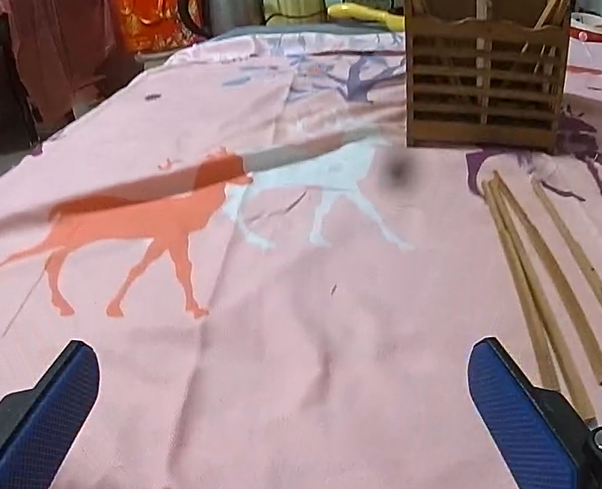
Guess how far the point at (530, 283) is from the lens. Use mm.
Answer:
241 mm
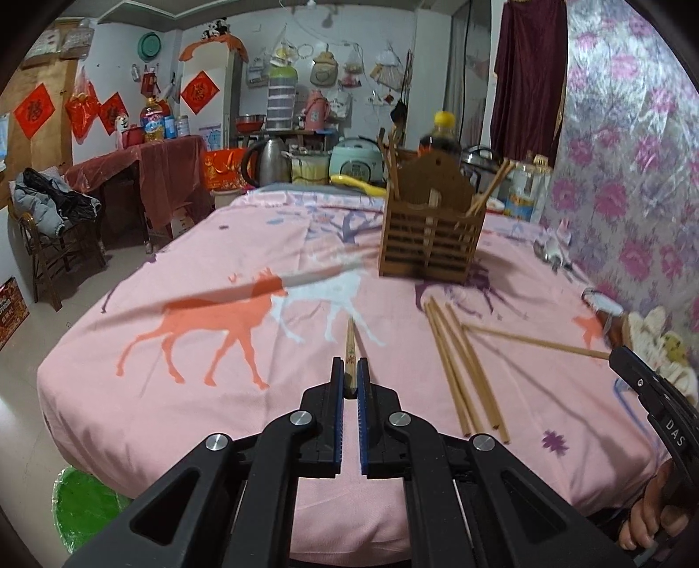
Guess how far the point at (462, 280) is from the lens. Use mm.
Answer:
405 mm
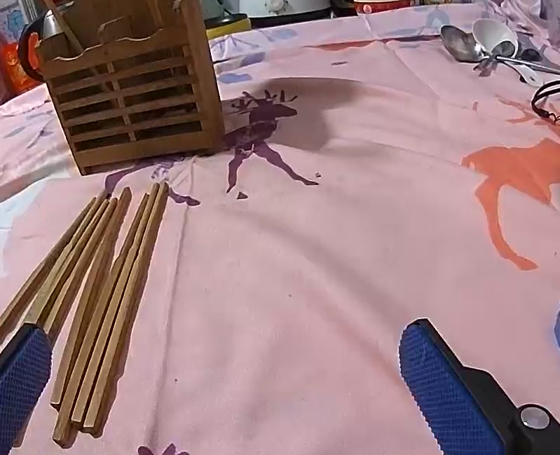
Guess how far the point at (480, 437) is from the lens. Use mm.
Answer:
71 mm
